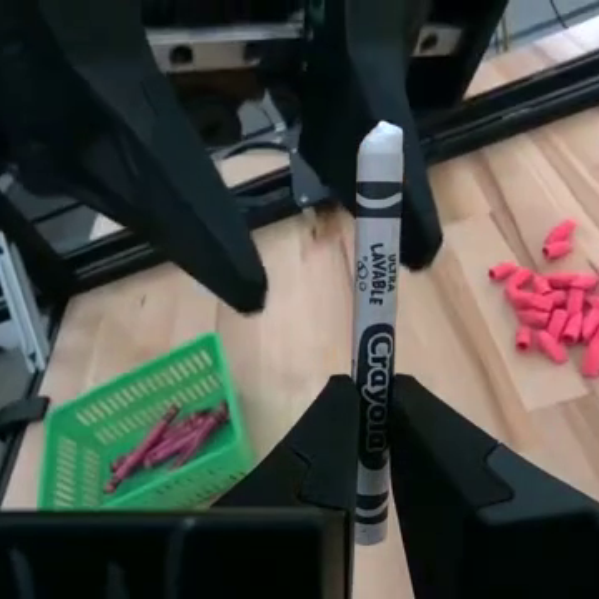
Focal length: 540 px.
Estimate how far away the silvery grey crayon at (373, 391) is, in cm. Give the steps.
True size ≈ 8.0 cm
Edges: (369, 545), (381, 122)
Size in the image = √((381 − 369)² + (545 − 122)²) = 423 px
Distance from the camera = focal length × true size / size in the image = 540 × 8.0 / 423 = 10.2 cm
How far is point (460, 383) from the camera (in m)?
0.382
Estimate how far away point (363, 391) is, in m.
0.100
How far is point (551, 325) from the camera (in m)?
0.378
